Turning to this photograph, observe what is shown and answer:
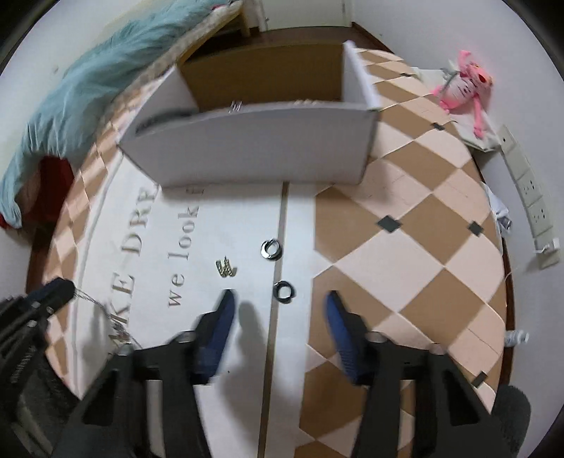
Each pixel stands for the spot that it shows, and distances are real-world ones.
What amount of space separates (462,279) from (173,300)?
0.214 metres

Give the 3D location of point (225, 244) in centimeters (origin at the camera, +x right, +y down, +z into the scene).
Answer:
(-3.9, 0.3, 15.3)

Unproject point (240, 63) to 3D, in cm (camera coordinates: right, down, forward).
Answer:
(-3.9, -17.5, 16.1)

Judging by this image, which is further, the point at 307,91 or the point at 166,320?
the point at 307,91

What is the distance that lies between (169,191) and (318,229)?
0.139 metres

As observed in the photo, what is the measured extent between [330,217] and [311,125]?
6.5 cm

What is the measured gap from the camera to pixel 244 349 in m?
0.125

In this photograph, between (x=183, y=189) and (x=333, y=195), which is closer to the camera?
(x=333, y=195)

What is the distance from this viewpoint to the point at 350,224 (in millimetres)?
144

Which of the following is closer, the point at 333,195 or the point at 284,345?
the point at 284,345

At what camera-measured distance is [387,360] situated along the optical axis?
61 mm

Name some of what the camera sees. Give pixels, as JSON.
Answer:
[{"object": "pink plush toy", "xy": [465, 84]}, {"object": "dark ring", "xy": [284, 291]}, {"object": "power strip", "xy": [532, 208]}]

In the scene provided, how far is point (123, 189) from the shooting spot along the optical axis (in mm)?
197

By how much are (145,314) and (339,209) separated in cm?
17.1

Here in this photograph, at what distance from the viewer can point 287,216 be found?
15.3 cm

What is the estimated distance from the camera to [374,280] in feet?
0.421

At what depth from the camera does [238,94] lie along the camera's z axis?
0.198 meters

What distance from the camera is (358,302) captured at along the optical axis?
12.5 centimetres
